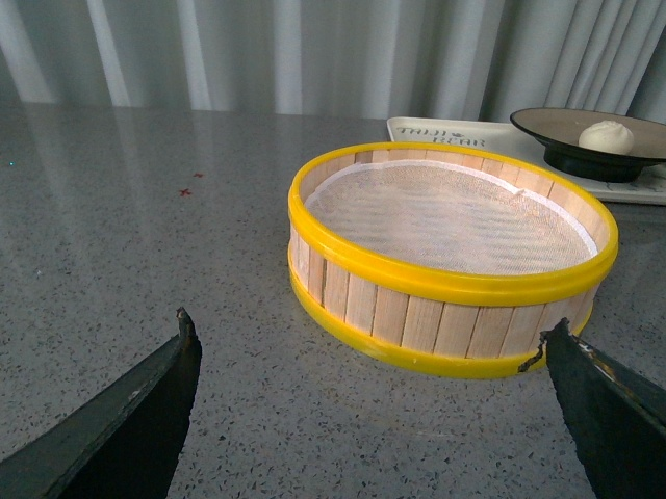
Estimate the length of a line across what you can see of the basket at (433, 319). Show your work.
True span: about 18.3 cm
Edges: (290, 228), (596, 291)
Span in pixels = sqrt((596 - 290)^2 + (291 - 228)^2) = 312 px
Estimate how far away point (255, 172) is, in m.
0.49
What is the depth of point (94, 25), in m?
0.64
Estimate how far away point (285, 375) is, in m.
0.23
